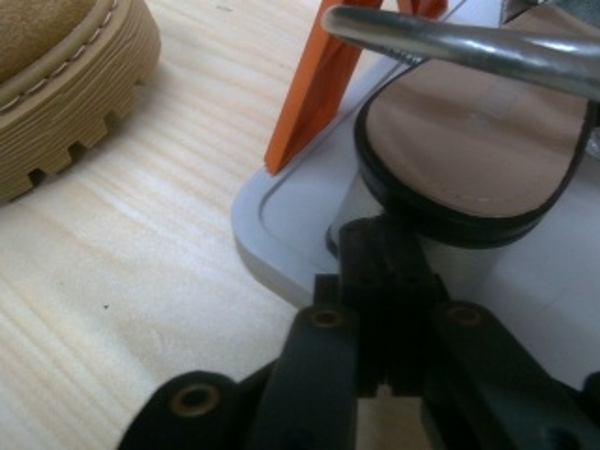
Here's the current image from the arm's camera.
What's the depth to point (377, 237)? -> approx. 87mm
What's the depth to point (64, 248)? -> approx. 144mm
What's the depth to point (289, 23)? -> approx. 217mm
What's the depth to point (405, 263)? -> approx. 78mm
